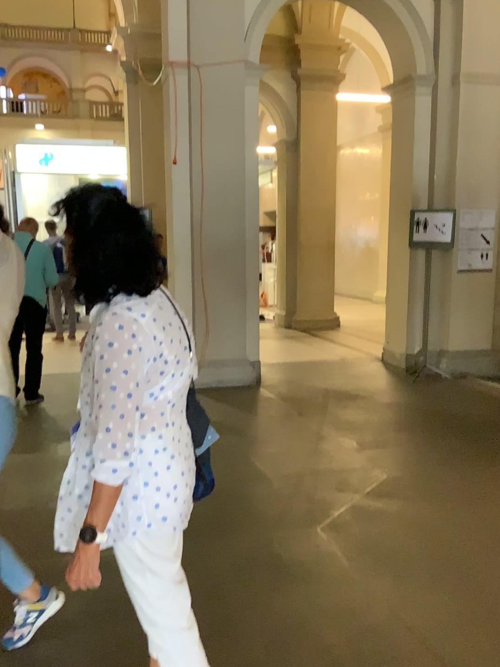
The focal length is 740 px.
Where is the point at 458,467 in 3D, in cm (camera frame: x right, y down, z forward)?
(135, 87, 476)

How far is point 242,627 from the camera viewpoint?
2837mm

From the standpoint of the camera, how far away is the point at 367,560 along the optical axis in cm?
340

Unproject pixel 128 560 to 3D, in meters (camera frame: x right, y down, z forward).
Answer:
(-0.32, 0.59, 1.90)

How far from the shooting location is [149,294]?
73.2 inches

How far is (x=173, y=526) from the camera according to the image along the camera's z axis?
1931mm

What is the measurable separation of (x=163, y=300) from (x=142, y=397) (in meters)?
0.26

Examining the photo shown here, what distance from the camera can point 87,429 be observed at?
1782 millimetres

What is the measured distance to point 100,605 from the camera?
3.05 m

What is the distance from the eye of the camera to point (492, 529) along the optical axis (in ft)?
12.3

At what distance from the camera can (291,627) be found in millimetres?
2820

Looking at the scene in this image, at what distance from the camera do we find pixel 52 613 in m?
2.92

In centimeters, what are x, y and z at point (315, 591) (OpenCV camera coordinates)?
(28, 110, 311)
